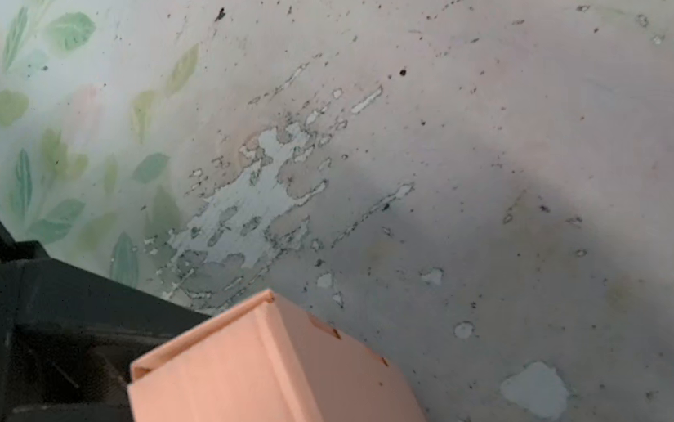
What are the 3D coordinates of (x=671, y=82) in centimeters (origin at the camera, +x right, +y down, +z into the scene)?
(11.4, -4.0, 20.3)

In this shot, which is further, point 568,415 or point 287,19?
point 287,19

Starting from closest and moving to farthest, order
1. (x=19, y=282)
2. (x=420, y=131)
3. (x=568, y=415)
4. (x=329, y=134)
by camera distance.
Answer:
1. (x=19, y=282)
2. (x=568, y=415)
3. (x=420, y=131)
4. (x=329, y=134)

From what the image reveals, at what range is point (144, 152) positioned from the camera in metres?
0.318

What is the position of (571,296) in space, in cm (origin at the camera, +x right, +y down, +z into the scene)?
(8.1, 2.9, 19.7)

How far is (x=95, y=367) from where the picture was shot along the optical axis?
0.152m

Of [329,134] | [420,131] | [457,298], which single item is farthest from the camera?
[329,134]

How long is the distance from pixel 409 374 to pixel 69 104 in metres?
0.280

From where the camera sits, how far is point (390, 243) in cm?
23.3

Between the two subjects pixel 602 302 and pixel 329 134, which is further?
pixel 329 134

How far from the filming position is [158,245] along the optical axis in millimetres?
293

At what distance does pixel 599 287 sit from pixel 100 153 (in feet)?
0.918

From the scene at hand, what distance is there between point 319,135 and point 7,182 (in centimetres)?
24.6

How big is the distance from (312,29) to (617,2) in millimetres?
131

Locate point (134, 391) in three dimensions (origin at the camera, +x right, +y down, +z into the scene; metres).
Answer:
(-0.047, 0.040, 0.122)

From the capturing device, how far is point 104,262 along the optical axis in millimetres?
311

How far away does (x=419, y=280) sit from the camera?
0.732 feet

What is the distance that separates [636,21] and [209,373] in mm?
192

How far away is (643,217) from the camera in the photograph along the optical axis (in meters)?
0.194

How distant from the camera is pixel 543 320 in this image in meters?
0.198

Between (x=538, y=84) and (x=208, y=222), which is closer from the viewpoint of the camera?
(x=538, y=84)

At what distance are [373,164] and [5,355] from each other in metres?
0.162

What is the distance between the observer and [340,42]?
273mm
